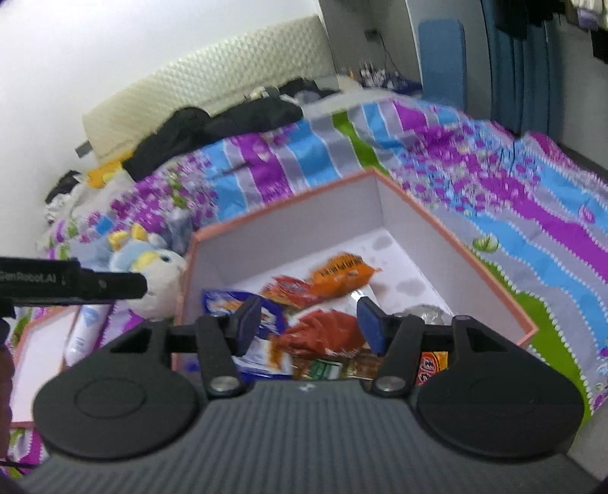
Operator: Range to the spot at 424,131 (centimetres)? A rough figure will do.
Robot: 65
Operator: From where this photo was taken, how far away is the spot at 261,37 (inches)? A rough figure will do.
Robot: 59
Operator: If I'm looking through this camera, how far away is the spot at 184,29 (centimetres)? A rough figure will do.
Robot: 139
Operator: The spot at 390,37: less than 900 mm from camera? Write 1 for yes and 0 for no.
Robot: 0
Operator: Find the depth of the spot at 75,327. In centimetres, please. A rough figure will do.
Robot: 41
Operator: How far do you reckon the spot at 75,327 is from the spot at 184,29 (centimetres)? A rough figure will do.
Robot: 190
